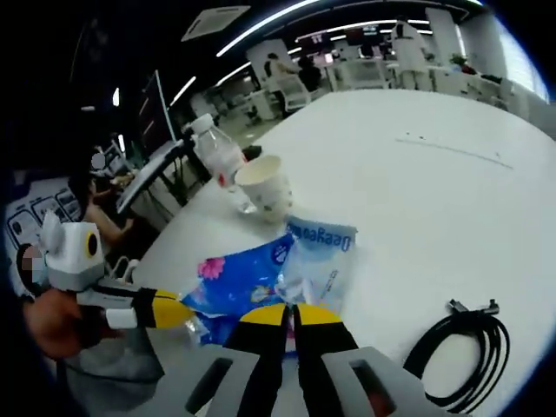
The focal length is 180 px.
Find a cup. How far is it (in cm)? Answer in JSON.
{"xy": [261, 180], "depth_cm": 21.2}
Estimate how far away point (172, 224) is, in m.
0.427
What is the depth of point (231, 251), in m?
0.268
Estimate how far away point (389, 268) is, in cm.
16.3
